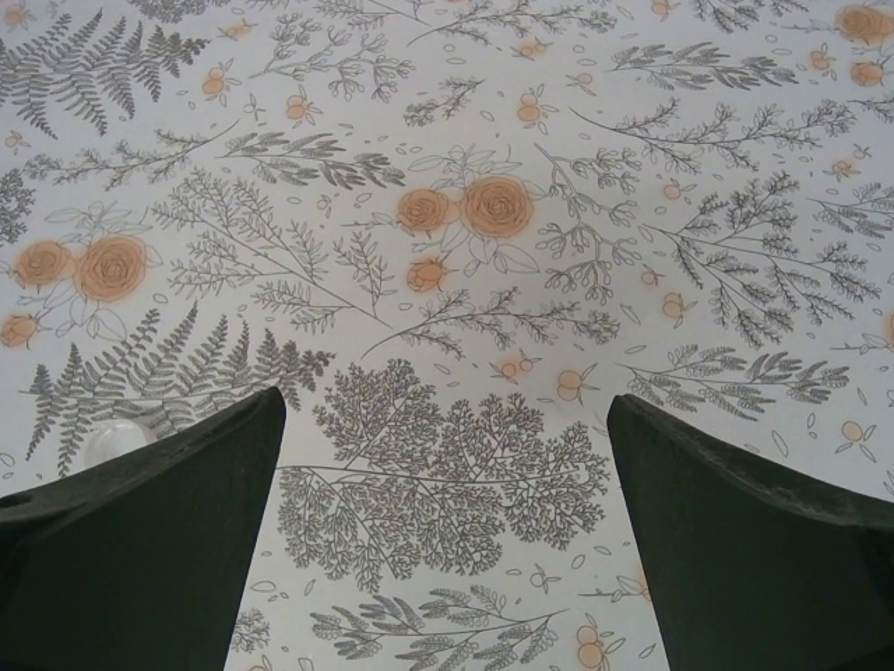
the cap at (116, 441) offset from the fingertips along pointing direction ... 0.047 m
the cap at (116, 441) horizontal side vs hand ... left
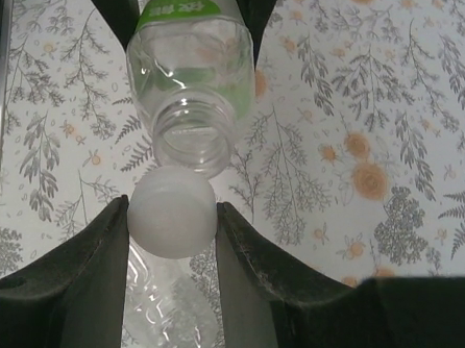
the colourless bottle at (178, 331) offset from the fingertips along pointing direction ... 0.034 m
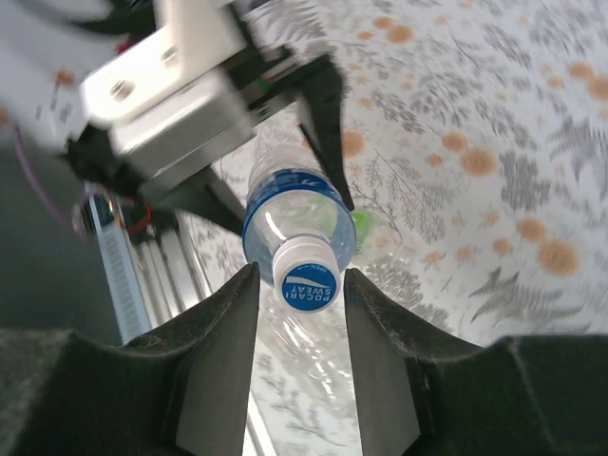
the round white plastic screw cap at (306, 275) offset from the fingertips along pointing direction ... 0.006 m
